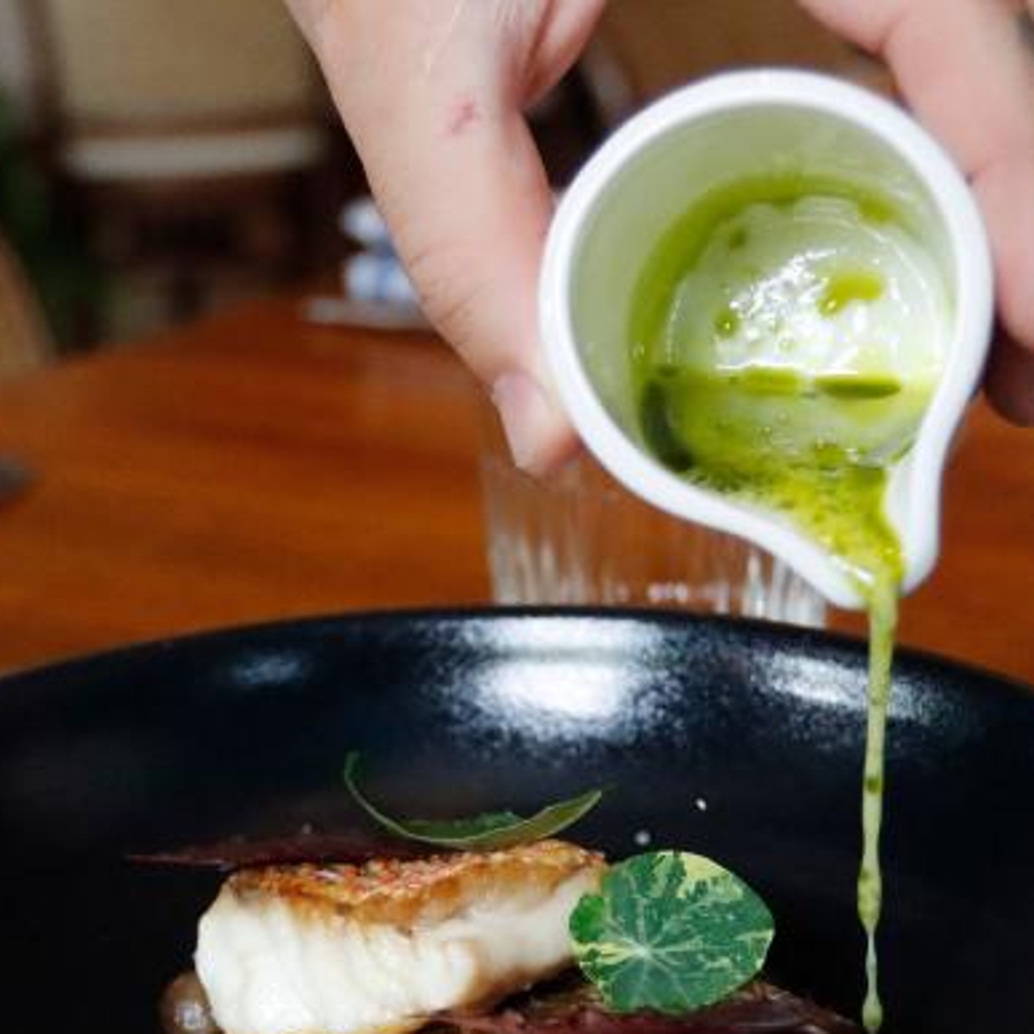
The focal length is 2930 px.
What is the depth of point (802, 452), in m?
0.540
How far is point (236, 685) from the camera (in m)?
0.592
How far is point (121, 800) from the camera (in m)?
0.588
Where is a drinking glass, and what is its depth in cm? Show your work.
Pixel: (618, 546)
Opposite edges: (482, 506), (826, 613)
Size in pixels = √((826 - 482)² + (613 - 506)²) = 360 px
Real size ≈ 8.5 cm
Depth = focal length · real size / size in pixels = 2930 · 8.5 / 360 = 69.2 cm
